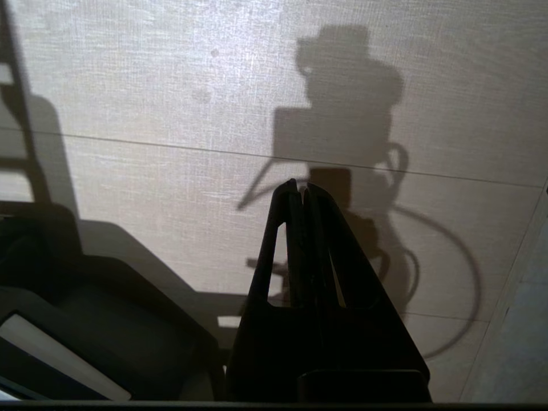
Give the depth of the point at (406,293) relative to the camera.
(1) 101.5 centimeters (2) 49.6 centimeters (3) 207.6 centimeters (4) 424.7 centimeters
(2)
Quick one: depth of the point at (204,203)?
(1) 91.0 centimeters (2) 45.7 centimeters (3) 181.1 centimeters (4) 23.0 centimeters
(2)
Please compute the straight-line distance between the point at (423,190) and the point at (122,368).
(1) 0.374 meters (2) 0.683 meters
(1)
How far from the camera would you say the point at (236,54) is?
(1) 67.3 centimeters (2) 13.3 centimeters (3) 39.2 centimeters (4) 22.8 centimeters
(3)
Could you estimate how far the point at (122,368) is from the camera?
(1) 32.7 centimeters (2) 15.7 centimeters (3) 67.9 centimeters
(1)
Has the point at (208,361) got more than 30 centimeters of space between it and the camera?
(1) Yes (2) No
(1)
